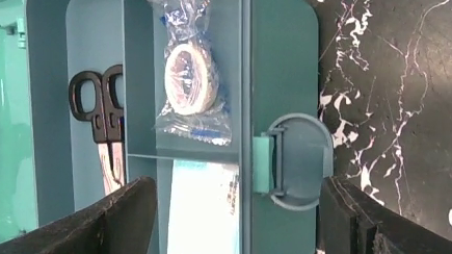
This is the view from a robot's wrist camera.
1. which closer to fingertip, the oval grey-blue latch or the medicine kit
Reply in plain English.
Closest is the oval grey-blue latch.
